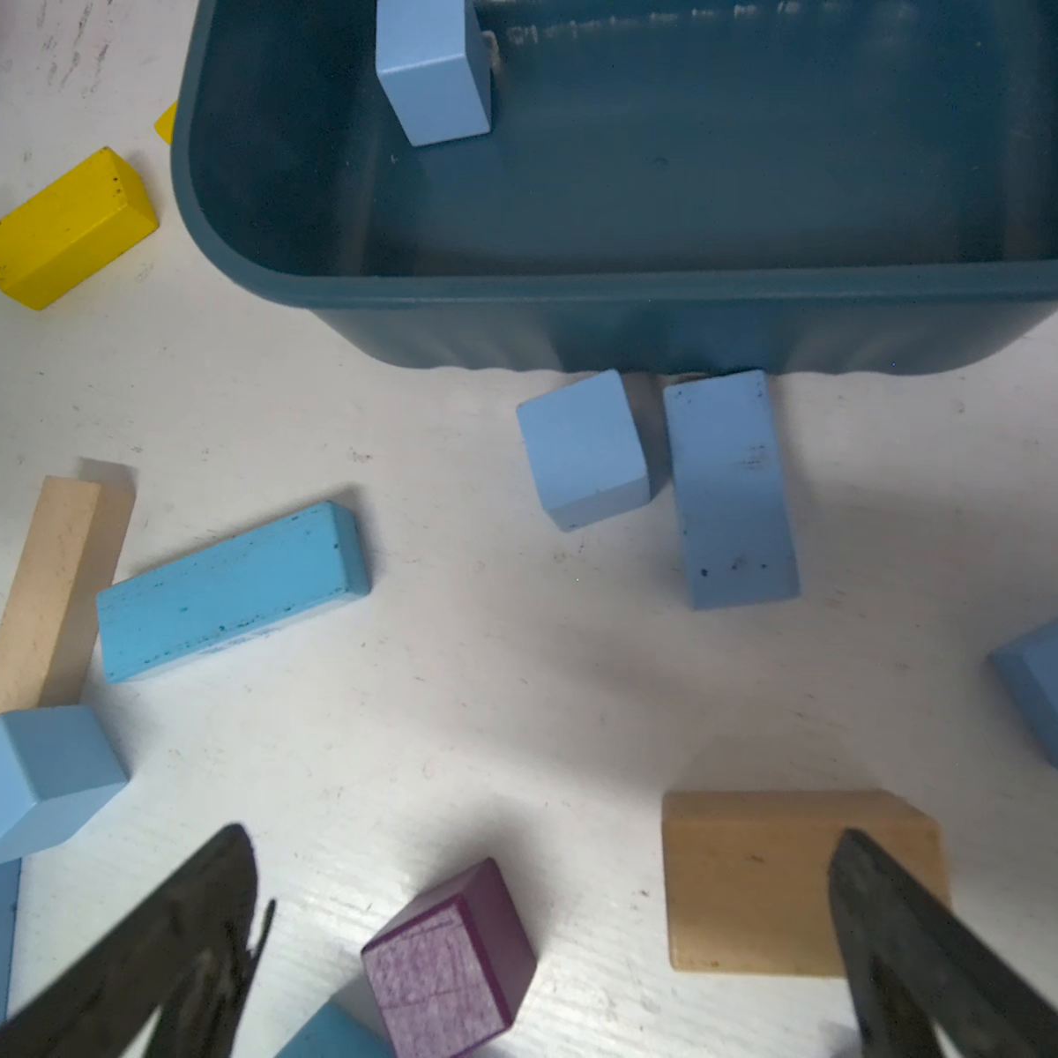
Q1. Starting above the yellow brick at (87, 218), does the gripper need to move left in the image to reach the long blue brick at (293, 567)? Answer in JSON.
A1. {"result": "no"}

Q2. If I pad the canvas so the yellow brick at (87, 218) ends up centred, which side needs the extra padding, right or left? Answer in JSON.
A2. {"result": "left"}

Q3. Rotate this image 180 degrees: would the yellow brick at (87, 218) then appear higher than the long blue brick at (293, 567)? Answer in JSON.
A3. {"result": "no"}

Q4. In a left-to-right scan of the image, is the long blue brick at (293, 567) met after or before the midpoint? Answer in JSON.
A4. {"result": "before"}

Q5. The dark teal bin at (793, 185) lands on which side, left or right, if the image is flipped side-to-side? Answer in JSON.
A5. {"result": "left"}

